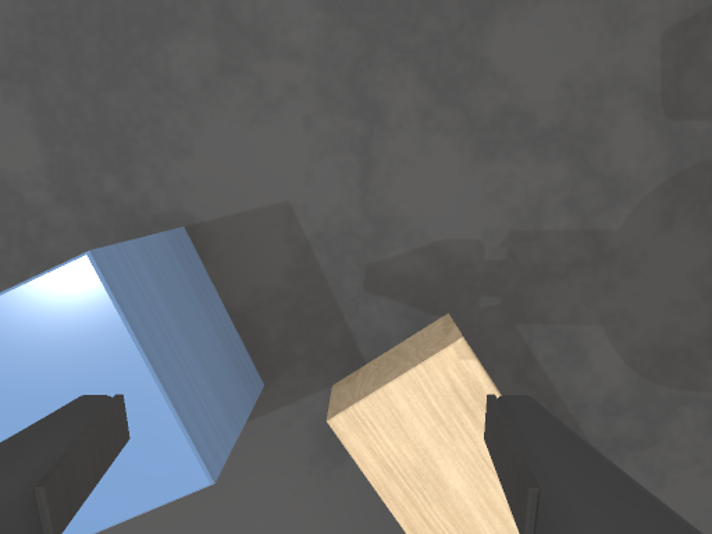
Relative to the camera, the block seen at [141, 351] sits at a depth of 4 in.
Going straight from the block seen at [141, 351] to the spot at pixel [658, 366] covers 6 in.
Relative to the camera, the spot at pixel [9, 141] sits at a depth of 6 in.
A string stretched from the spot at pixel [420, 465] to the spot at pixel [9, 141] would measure 6 in.
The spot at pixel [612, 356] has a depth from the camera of 7 in.
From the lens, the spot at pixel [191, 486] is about 5 in away.
